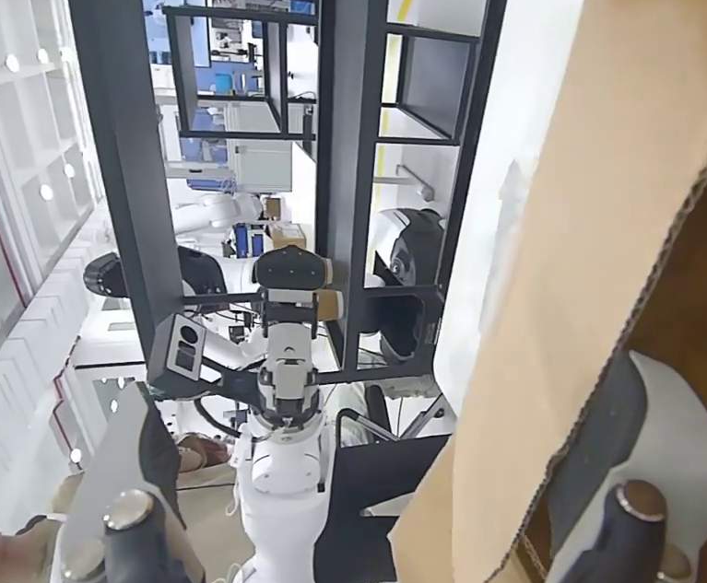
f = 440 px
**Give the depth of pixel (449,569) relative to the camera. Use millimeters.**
240 millimeters

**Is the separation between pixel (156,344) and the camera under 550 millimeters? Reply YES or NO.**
YES

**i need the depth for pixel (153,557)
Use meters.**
0.068 meters

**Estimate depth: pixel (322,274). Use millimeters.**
386 millimeters

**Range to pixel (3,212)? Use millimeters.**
4513 millimeters

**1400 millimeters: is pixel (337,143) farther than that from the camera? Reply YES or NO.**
NO

